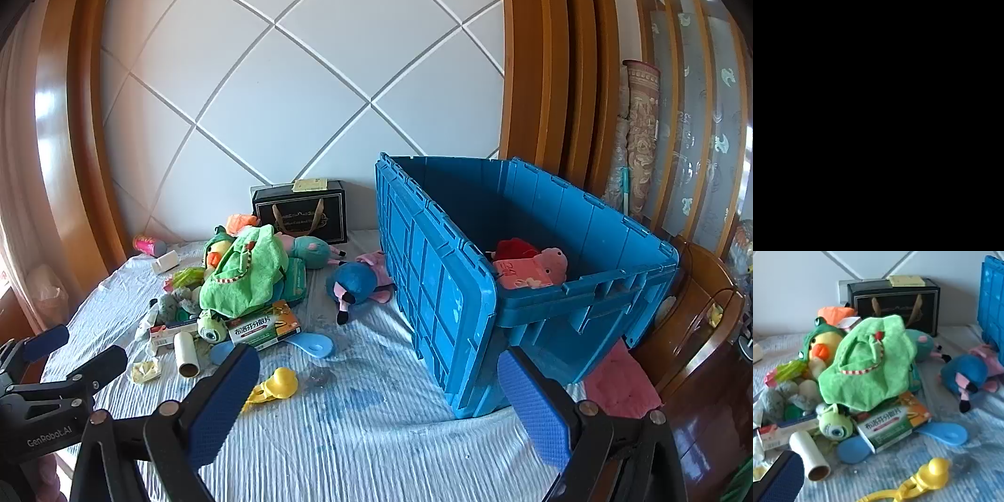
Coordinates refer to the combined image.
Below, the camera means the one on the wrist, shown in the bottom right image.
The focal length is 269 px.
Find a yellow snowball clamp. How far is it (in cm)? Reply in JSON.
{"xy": [907, 491], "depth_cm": 42.0}
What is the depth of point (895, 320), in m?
0.551
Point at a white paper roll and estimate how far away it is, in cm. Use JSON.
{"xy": [811, 456], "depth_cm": 43.6}
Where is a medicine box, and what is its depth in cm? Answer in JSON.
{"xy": [894, 426], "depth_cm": 51.9}
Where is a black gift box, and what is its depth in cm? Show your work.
Pixel: (896, 306)
Edge pixels: (846, 285), (939, 309)
Size in the image = sqrt((939 - 846)^2 + (309 - 285)^2) = 96 px
Physical size: about 30.6 cm
Distance from the camera = focal length * physical size / size in the image = 269 * 30.6 / 96 = 85.7 cm
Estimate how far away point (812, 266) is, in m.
0.817
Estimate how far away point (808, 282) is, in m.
0.846
